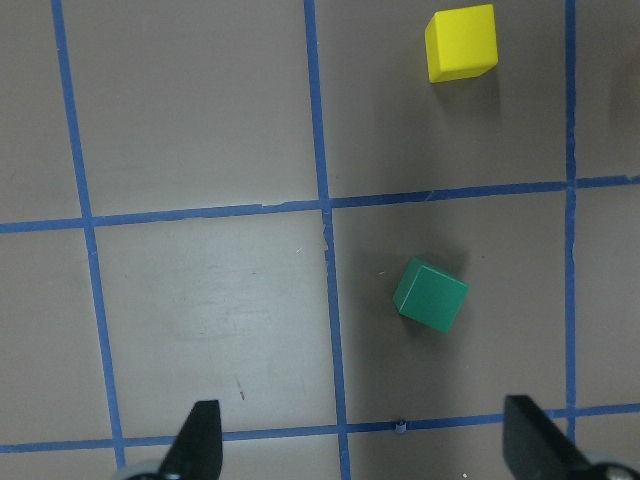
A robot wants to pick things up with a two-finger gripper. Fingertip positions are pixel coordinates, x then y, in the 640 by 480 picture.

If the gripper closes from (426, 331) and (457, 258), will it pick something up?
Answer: Yes

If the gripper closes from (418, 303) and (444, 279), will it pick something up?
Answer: No

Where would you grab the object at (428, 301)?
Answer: [[390, 271], [462, 313]]

